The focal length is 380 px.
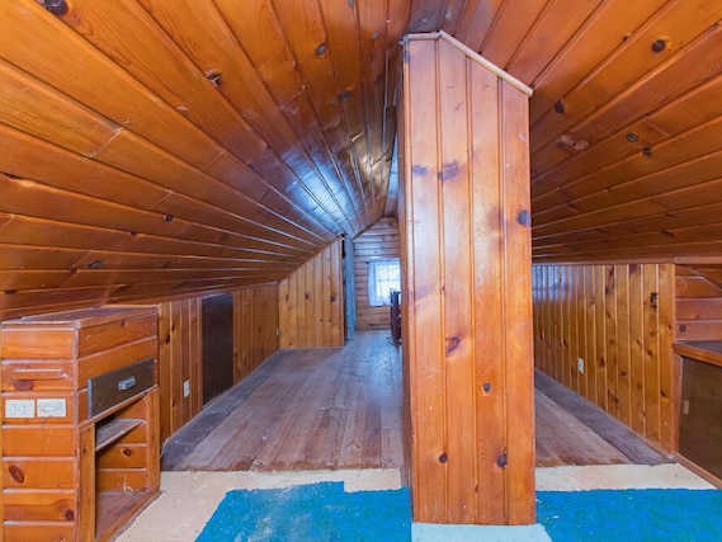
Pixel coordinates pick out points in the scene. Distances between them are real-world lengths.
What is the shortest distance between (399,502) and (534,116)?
5.70 ft

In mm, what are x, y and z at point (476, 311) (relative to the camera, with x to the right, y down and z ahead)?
(430, 151, 1406)

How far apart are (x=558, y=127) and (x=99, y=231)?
5.59 feet

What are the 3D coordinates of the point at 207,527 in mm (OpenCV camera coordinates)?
(-636, 1062, 1578)

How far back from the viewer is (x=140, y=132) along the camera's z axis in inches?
38.8

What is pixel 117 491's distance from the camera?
177 centimetres

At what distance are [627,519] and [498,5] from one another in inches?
78.1

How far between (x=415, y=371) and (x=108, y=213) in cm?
116

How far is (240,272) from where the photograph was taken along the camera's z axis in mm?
3255

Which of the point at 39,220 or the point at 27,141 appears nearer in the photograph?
the point at 27,141

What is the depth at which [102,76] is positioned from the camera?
78 cm

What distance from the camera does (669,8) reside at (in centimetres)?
86

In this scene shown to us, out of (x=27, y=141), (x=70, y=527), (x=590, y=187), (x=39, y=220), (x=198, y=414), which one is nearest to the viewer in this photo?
(x=27, y=141)

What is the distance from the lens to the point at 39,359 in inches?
53.5

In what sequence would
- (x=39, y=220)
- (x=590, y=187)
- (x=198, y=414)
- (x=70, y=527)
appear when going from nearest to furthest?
1. (x=39, y=220)
2. (x=70, y=527)
3. (x=590, y=187)
4. (x=198, y=414)

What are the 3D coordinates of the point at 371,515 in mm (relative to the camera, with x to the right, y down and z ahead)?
(44, 1037, 1607)

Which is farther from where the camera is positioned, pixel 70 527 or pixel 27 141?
pixel 70 527

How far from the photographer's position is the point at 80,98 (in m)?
0.79

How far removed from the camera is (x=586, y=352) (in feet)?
9.55

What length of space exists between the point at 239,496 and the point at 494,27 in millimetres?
2163

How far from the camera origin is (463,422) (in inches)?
55.5

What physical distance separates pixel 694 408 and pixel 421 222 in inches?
73.7
